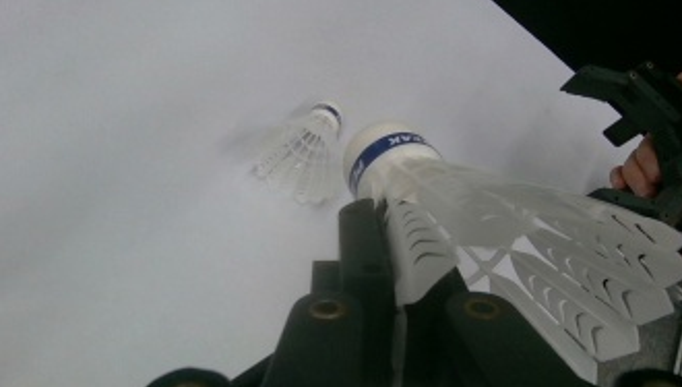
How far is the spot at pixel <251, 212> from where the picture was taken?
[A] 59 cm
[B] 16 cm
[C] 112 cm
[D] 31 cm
[D]
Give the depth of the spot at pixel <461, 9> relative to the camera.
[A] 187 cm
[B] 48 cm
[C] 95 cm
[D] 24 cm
[B]
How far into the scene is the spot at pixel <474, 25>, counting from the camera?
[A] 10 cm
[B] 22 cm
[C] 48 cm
[C]
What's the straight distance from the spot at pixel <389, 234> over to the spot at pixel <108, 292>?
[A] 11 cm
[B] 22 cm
[B]
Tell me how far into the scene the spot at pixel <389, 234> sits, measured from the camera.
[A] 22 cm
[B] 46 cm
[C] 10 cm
[C]
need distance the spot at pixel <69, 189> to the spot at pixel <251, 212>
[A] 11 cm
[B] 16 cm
[A]
